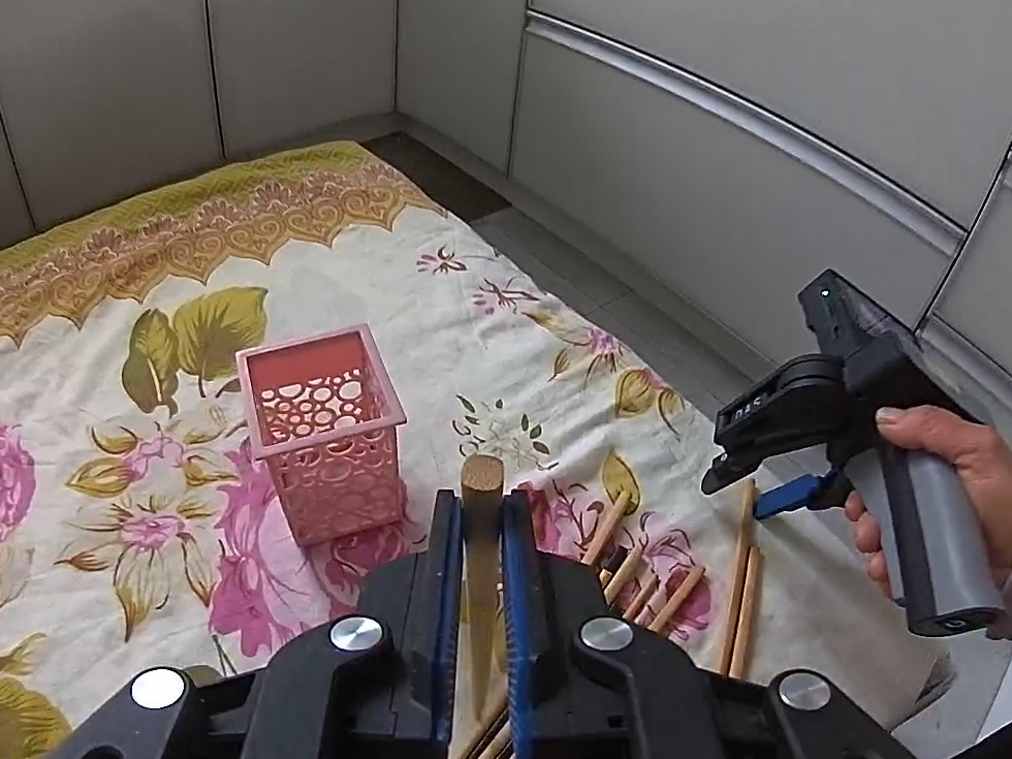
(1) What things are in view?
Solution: In view are a pink basket with a circle pattern, several wooden sticks, a floral cloth, two grippers, a person's hand, and pale cabinets.
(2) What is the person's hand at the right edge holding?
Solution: It is holding a black and grey hand-held gripper with a blue-lined jaw.
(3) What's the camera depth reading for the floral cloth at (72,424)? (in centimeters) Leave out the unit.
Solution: 39.8
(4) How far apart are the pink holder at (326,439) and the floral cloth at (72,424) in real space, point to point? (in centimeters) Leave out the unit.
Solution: 24.9
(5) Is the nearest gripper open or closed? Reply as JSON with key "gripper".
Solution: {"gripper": "closed"}
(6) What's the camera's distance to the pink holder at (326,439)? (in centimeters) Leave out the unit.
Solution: 30.0
